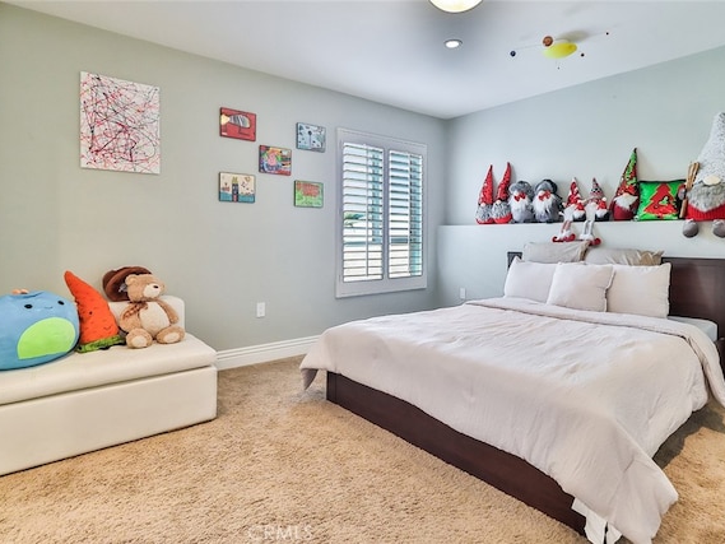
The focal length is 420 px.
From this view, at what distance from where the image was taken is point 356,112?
4.20m

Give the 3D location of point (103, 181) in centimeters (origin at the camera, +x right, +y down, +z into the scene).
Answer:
(-177, -62, 296)

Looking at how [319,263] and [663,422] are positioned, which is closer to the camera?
[663,422]

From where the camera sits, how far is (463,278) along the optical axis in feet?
15.4

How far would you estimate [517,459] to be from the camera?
1.70 metres

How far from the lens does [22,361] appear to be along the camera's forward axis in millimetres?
2129

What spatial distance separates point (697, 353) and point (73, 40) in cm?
423

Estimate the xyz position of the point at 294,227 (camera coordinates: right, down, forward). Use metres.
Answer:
(-0.61, -0.40, 3.85)

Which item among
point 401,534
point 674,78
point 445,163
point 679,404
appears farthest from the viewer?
point 445,163

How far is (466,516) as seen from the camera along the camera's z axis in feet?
5.32

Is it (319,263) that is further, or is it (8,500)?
(319,263)

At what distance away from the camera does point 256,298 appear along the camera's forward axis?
3672 millimetres

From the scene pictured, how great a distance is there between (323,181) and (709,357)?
313 cm

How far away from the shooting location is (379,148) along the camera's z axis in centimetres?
438

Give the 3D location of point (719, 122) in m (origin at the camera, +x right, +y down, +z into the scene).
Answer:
(2.48, -1.03, 2.89)

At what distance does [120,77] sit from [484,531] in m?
3.45

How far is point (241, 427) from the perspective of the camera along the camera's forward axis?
2.43m

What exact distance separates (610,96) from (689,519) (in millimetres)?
3262

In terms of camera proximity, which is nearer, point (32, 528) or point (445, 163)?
point (32, 528)

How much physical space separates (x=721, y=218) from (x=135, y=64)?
13.9 ft

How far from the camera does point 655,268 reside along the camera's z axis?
2854 millimetres

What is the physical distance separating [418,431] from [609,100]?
3250 mm

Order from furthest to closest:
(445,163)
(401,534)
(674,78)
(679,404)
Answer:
1. (445,163)
2. (674,78)
3. (679,404)
4. (401,534)
